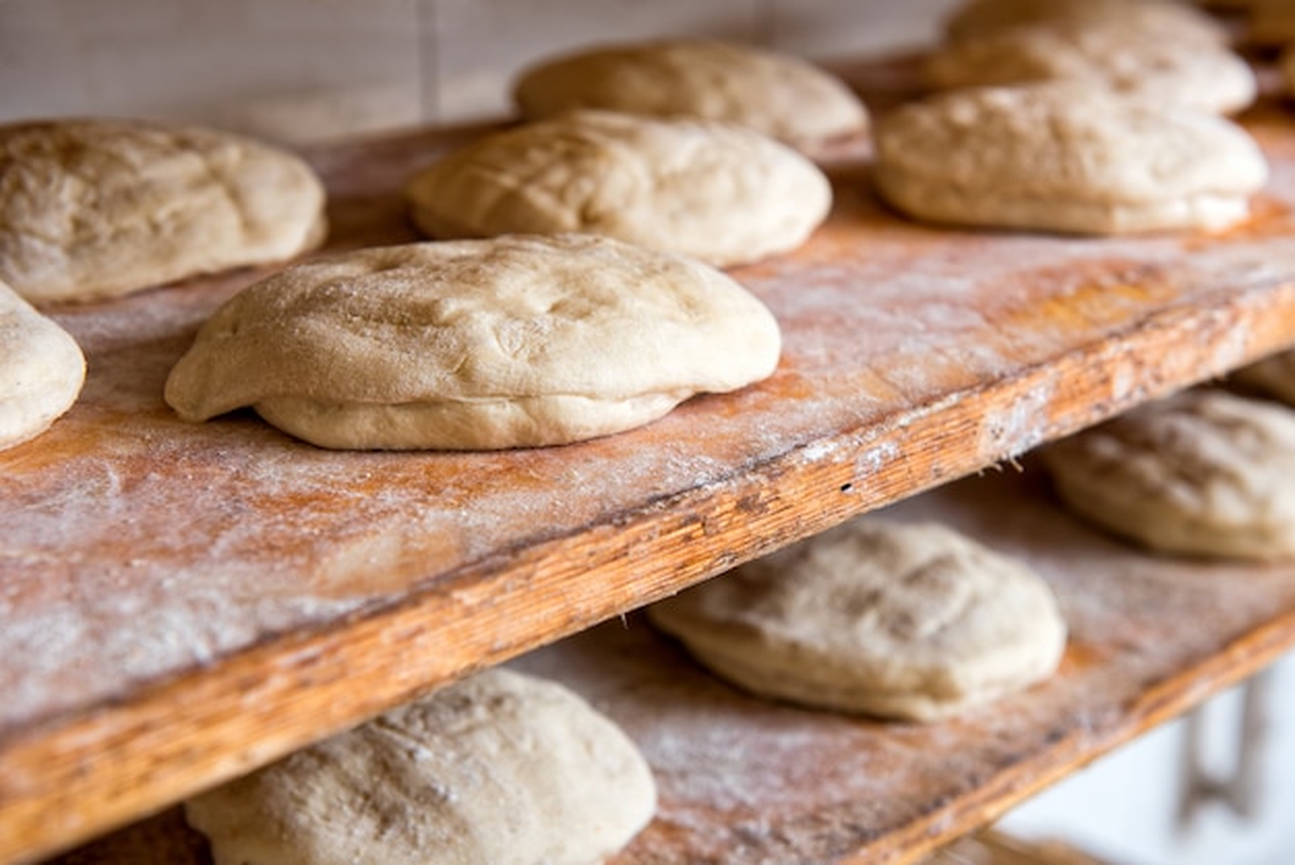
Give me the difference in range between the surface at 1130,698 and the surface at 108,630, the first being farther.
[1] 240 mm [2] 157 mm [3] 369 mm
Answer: 3
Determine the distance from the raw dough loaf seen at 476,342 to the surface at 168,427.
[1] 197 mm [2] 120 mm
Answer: 2
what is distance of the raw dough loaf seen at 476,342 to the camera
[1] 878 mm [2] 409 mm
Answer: 1
